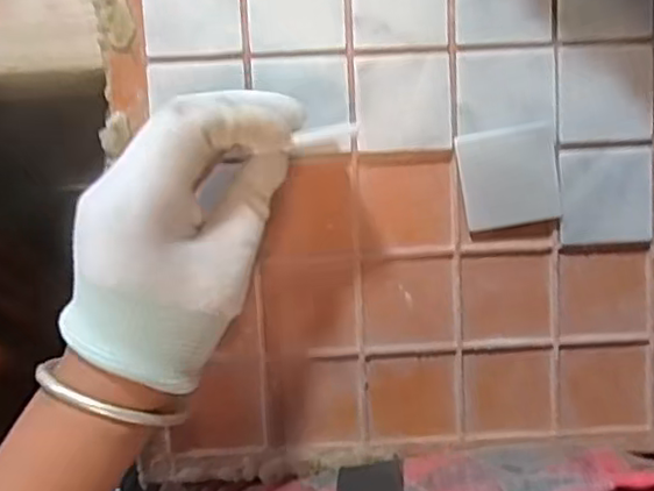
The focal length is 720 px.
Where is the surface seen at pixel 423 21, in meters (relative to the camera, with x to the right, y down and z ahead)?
(0.048, -0.112, 0.354)

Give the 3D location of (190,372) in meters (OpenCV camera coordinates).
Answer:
(-0.055, 0.051, 0.295)

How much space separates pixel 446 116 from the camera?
0.360 m

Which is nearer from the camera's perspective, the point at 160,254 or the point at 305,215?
the point at 160,254

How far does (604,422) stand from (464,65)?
0.674 ft

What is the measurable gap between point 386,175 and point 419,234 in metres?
0.035

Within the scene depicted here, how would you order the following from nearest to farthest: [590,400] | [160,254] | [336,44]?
[160,254], [336,44], [590,400]

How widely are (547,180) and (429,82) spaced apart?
77mm

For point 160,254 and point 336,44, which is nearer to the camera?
point 160,254

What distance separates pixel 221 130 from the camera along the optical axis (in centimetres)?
27.8

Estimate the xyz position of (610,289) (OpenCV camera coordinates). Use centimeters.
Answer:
(15.0, 2.3, 38.1)

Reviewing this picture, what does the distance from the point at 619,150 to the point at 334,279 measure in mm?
160

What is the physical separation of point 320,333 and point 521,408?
0.378 ft

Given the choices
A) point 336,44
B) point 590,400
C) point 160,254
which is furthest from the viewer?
point 590,400

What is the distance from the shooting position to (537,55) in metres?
0.353

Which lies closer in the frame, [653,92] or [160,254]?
[160,254]

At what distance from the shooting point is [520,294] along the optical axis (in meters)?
0.380

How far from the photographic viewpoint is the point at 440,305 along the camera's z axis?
0.380 meters

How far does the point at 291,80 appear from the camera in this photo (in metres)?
0.357

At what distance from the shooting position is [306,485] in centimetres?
36.5

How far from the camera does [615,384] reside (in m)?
0.390

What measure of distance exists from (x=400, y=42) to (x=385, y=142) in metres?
0.050

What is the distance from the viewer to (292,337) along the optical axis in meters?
0.381
